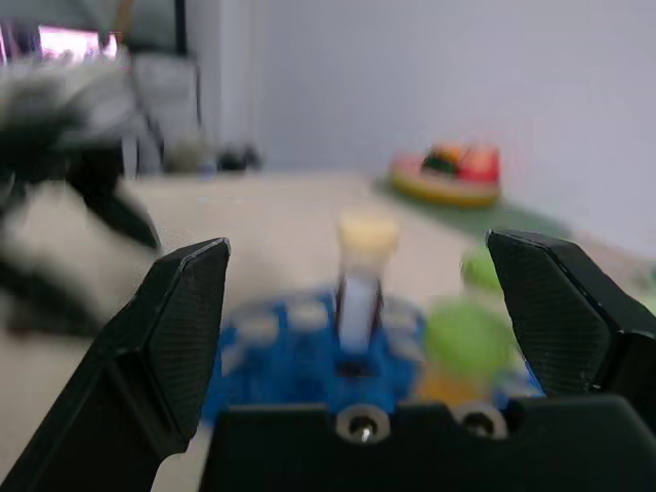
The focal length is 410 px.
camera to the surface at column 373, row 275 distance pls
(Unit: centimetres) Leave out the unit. 21.8
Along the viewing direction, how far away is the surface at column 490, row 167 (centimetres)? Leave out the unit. 69.8
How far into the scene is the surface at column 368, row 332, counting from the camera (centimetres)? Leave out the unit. 23.8
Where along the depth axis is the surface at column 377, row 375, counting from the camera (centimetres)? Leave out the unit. 22.6
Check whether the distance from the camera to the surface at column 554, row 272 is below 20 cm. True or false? true
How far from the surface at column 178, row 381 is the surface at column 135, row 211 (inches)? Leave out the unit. 8.6
